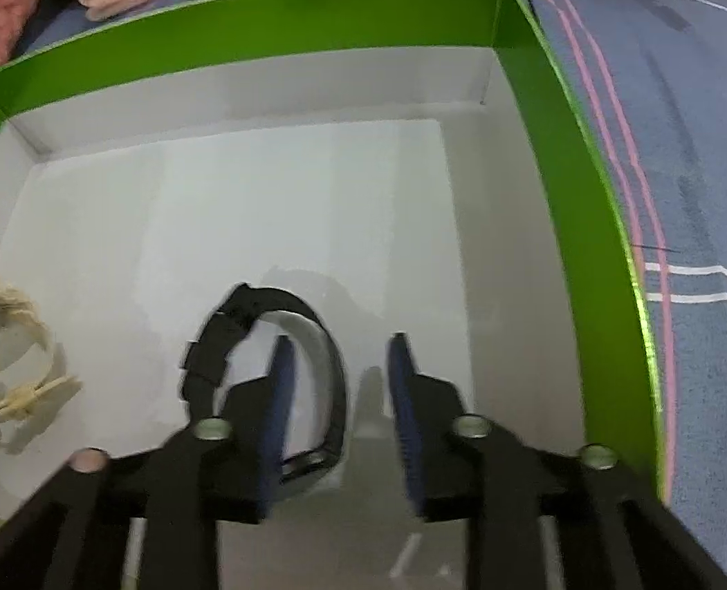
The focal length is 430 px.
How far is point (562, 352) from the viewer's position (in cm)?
11.8

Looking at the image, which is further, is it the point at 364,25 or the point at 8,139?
the point at 8,139

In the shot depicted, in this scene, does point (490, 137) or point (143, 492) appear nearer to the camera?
point (143, 492)

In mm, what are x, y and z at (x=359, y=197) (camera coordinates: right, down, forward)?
(-2, -40, 174)

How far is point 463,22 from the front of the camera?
14.2 cm

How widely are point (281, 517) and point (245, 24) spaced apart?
7.34 inches

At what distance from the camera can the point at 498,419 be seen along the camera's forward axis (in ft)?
0.451

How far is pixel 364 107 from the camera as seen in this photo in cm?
18.5

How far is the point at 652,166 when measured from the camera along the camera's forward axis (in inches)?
6.77

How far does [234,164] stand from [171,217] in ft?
0.127

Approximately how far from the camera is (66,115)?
174 mm

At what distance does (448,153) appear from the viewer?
17.9 centimetres

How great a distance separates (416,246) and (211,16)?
12.5 cm

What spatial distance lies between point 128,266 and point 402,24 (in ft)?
0.515

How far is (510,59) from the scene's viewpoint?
0.136m

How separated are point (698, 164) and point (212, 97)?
0.842 ft

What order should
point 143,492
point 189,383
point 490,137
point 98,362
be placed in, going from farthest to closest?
point 490,137
point 98,362
point 189,383
point 143,492

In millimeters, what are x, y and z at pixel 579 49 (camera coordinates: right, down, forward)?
(137, -146, 206)

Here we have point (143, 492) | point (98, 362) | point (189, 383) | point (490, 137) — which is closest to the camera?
point (143, 492)

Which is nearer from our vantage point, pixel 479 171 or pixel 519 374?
pixel 519 374

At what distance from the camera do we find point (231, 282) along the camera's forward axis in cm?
16.4

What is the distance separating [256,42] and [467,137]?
10.3cm

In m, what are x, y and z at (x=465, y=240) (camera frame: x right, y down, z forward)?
(0.040, -0.021, 0.163)
